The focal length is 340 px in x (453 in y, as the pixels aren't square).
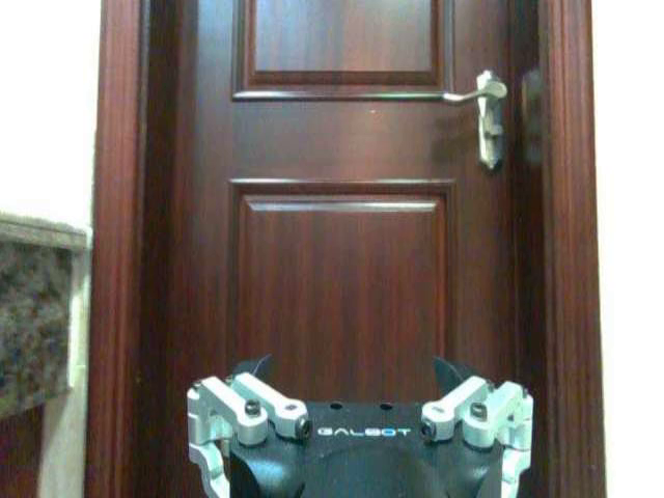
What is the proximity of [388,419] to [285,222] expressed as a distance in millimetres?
574

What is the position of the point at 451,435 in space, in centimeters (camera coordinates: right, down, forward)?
(4.3, 5.2, 12.7)

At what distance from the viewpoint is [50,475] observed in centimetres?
56.5

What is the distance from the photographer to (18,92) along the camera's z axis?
1.945 ft

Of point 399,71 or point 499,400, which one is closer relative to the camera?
point 499,400

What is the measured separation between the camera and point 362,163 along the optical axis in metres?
0.687

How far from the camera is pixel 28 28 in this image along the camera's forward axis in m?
0.602

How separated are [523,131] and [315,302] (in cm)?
47.1

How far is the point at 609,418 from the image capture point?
560mm

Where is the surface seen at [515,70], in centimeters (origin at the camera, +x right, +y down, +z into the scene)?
(35.2, -27.3, 67.1)

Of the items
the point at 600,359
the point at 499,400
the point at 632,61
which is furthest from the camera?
the point at 632,61

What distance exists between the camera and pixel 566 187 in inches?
22.19

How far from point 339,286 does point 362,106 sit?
28.1cm

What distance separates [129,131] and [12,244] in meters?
0.209

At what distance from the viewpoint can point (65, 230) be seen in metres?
0.504

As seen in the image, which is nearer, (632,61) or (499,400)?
(499,400)

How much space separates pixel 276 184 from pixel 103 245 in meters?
0.312

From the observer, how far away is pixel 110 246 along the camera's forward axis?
0.567m

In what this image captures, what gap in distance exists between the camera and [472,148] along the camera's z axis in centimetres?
68.7

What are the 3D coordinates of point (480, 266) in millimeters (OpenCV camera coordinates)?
(286, 20, 677)

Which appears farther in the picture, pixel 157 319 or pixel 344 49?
pixel 344 49

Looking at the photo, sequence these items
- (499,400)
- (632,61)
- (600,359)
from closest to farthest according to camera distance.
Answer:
1. (499,400)
2. (600,359)
3. (632,61)

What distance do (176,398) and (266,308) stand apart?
22.0 cm
